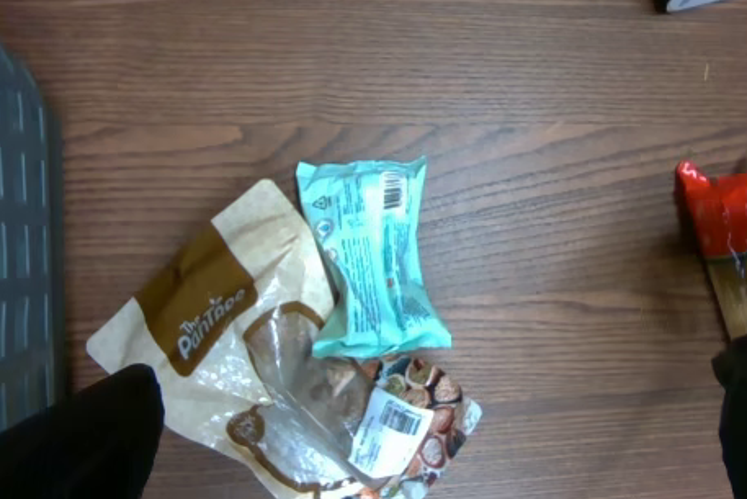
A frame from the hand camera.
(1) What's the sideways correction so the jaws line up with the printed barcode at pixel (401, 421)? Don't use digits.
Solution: left by two centimetres
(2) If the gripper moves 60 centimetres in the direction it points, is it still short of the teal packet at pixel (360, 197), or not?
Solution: nope
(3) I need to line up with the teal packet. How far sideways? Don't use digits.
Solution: left by five centimetres
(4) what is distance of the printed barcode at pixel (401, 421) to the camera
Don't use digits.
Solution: thirty-one centimetres
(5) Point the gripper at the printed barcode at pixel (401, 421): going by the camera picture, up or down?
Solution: down
